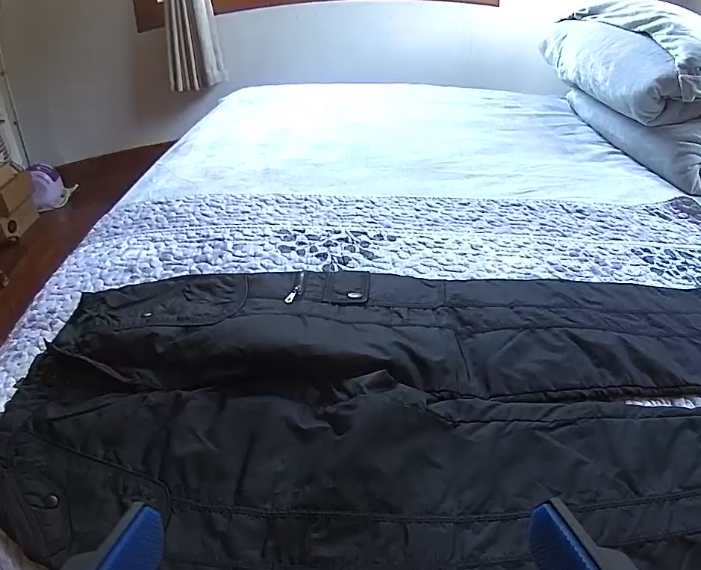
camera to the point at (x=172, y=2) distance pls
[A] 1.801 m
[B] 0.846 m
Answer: [A]
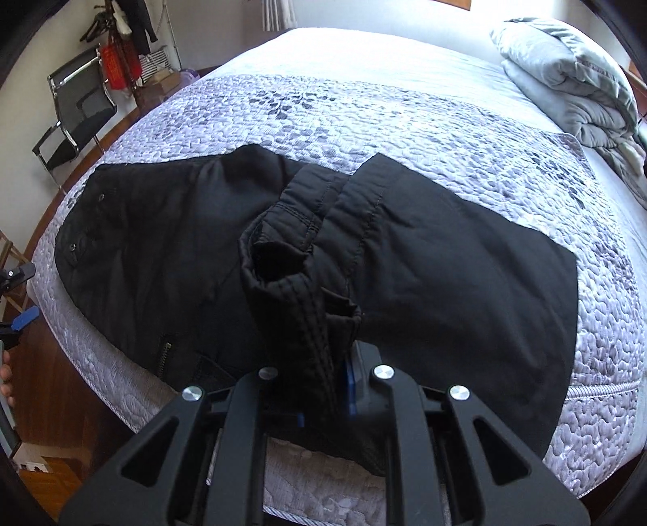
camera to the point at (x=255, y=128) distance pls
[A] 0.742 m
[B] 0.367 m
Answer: [B]
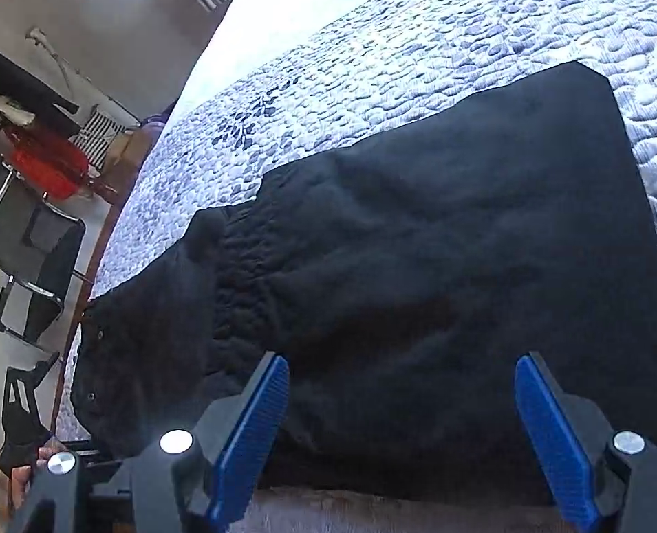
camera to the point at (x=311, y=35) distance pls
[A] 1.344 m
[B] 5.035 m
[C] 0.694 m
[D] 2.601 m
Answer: [C]
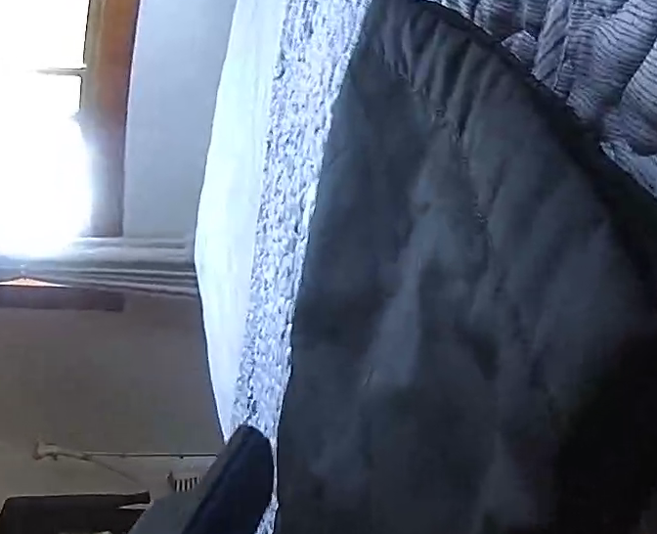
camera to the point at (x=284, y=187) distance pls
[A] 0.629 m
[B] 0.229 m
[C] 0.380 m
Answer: [A]
